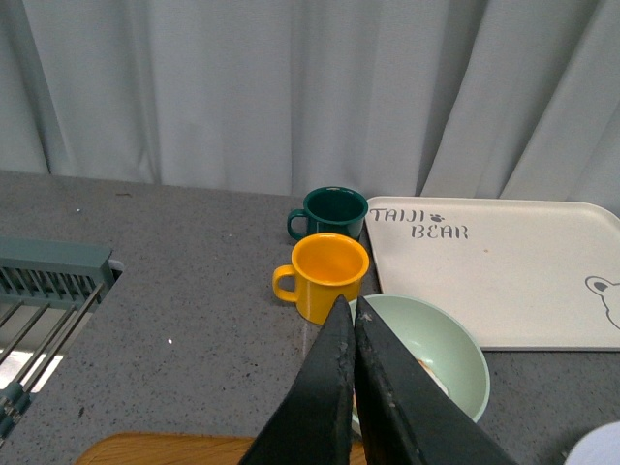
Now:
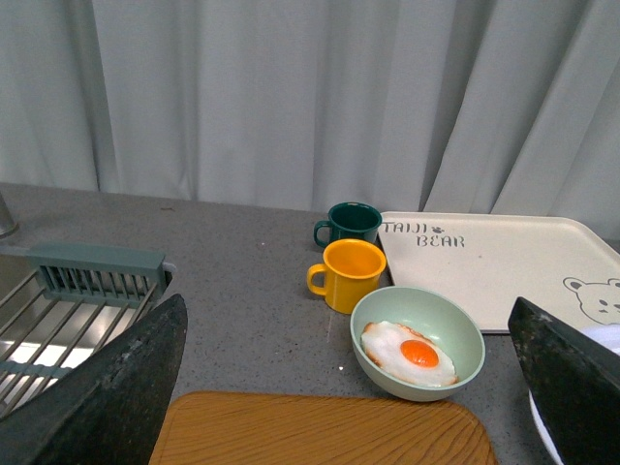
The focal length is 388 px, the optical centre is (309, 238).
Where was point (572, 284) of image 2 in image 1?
[596, 285]
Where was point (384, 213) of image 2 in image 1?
[373, 198]
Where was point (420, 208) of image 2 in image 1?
[417, 192]
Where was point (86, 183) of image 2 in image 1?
[34, 165]
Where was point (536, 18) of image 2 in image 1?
out of view
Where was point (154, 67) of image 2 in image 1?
[94, 23]
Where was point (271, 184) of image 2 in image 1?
[243, 165]
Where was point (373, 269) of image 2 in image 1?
[352, 273]
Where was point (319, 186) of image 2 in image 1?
[299, 167]
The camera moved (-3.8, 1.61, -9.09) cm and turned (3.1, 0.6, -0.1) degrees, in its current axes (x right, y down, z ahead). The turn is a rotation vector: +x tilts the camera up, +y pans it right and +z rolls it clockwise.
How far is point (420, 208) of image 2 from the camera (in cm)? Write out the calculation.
Same point in image 1: (417, 192)
Lens distortion: small
Without the rotation = (417, 192) rotated by (-3.1, -0.6, 0.1) degrees = (412, 213)
Shift in x = 412 - 420 = -8 px, too small to triangulate
Depth ≈ 68.7 cm
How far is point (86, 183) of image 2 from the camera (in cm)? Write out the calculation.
Same point in image 1: (34, 165)
Lens distortion: small
Without the rotation = (34, 165) rotated by (-3.1, -0.6, 0.1) degrees = (30, 186)
Shift in x = 30 - 86 = -56 px
Pixels from centre = 30 - 309 = -279 px
Depth = (focal length · move right - pixels from centre · move ahead) / shift = (388 · (-3.8) - (-279) · (-9.09)) / (-56) = (-1474.4 - 2536.11) / (-56) = -4010.51 / (-56) = 71.6 cm
